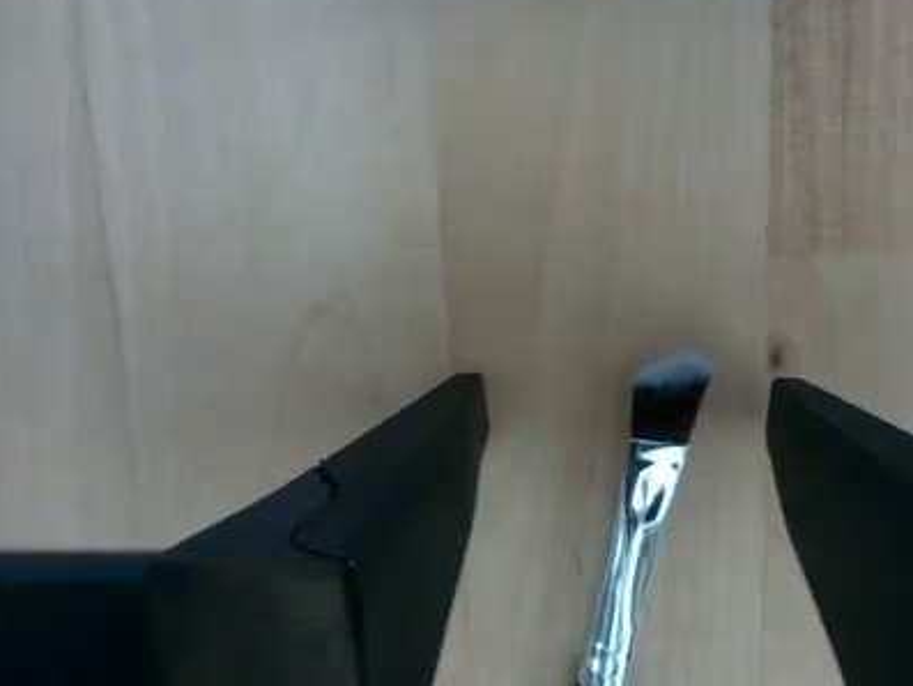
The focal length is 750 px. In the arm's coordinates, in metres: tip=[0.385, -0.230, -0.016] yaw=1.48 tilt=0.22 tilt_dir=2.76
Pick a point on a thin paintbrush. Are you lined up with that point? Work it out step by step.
Thin paintbrush: pixel (661, 422)
Going straight down, the gripper lands at: (623, 408)
Error right in the image: about 0.003 m
Error up in the image: about 0.002 m
Image right, in the arm's axes = (cos(yaw), sin(yaw)) = (cos(1.48), sin(1.48)) = (0.091, 0.996)
Image up, in the arm's axes = (-sin(yaw), cos(yaw)) = (-0.996, 0.091)
Move = error right * image right + error up * image up = 0.003 * (0.091, 0.996) + 0.002 * (-0.996, 0.091) = (-0.002, 0.003) m
Goal = tip + move = (0.385, -0.230) + (-0.002, 0.003) = (0.383, -0.227) m
Distance to move = sqrt((-0.002)^2 + 0.003^2) = 0.004 m
Lined up (within 0.02 m)? 0.004 < 0.02, so yes
